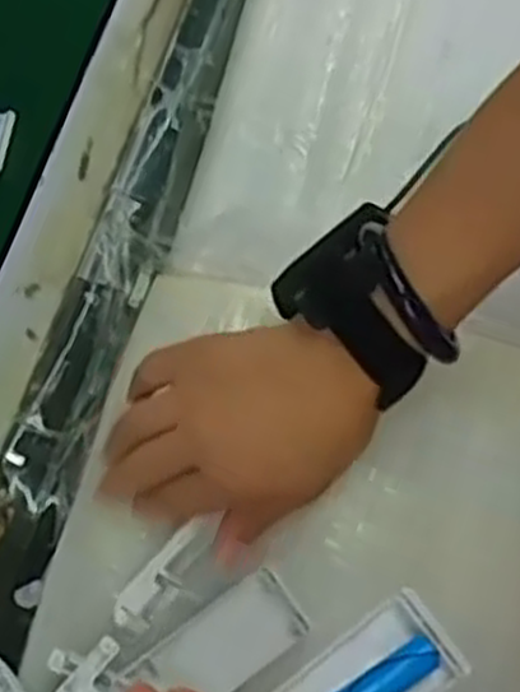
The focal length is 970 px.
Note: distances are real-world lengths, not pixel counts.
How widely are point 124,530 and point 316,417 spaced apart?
0.134m

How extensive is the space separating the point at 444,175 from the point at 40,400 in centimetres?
25.2

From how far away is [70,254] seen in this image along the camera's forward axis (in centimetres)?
54.7

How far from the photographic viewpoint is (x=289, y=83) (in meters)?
0.569

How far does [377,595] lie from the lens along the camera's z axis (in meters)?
0.476

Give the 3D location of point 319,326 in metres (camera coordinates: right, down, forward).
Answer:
(0.025, -0.009, 0.416)

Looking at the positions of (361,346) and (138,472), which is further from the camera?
(138,472)

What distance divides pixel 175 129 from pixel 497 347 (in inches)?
8.86

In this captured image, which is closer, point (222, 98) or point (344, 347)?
point (344, 347)

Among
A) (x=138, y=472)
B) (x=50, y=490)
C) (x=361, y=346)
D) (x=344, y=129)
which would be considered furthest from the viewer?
(x=344, y=129)

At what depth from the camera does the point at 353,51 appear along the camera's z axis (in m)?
0.570

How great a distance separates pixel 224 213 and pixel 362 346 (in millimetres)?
171

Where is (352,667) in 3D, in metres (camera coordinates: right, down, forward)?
(0.035, 0.123, 0.385)

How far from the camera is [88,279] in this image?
1.790ft

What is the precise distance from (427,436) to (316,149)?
18.0cm

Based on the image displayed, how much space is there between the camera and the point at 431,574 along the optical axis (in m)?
0.481

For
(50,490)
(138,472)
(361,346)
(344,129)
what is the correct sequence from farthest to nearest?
(344,129), (50,490), (138,472), (361,346)

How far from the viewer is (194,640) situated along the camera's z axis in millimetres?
492

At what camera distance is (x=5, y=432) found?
1.712 feet

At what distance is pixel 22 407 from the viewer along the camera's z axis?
52.5 centimetres

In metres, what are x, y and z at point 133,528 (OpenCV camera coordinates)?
(-0.064, 0.091, 0.493)

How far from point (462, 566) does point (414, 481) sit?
4.6 centimetres

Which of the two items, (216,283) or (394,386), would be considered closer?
(394,386)
